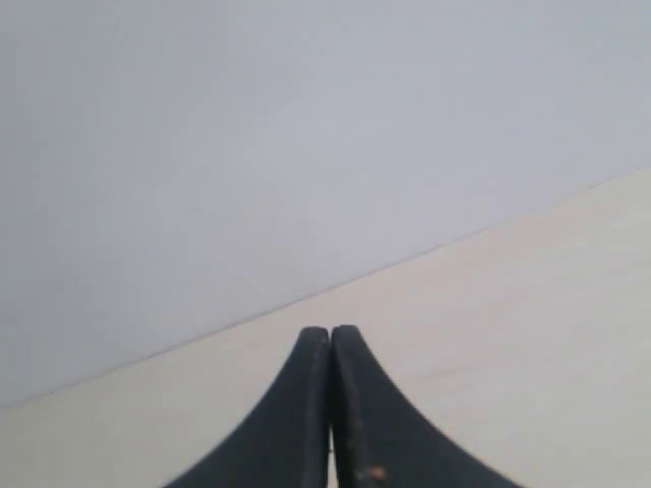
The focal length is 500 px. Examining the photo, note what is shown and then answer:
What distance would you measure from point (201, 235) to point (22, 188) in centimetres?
15.4

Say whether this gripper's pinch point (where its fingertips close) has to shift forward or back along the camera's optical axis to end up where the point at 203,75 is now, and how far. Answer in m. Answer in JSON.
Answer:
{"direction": "forward", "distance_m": 0.262}

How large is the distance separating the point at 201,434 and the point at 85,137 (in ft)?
0.980

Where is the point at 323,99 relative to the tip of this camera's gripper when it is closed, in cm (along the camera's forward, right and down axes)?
(28.4, -0.2, -13.4)

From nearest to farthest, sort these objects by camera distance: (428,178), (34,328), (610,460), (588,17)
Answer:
(610,460) < (588,17) < (428,178) < (34,328)

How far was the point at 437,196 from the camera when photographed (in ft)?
1.594

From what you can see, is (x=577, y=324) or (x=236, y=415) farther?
(x=236, y=415)

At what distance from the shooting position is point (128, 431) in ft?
1.761

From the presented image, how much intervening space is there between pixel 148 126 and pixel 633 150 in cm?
43.7

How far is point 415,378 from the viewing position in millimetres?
445

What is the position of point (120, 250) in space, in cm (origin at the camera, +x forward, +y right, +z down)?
(48.6, -19.6, 2.6)

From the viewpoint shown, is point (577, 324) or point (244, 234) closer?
point (577, 324)

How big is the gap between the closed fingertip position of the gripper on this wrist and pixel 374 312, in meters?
0.403

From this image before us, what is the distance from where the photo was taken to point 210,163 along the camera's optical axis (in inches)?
17.05

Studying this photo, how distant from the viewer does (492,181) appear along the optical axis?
18.91 inches

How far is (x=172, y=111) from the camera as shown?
39.8 cm

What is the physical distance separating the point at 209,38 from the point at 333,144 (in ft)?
0.433

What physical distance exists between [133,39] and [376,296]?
33.0 cm

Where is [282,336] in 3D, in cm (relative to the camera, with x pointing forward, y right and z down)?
(54.7, -4.5, 12.2)

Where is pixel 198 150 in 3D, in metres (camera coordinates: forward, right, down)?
(0.424, -0.106, -0.062)

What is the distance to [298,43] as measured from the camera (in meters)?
0.373

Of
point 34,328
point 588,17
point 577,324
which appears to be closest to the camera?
point 588,17

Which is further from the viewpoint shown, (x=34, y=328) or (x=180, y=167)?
(x=34, y=328)

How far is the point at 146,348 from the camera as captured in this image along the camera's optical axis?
0.588 meters

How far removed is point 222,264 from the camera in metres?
0.514

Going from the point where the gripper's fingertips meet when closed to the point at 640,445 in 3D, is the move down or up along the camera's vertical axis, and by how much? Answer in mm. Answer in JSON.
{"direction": "down", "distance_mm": 117}

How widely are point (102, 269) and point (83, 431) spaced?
0.202 metres
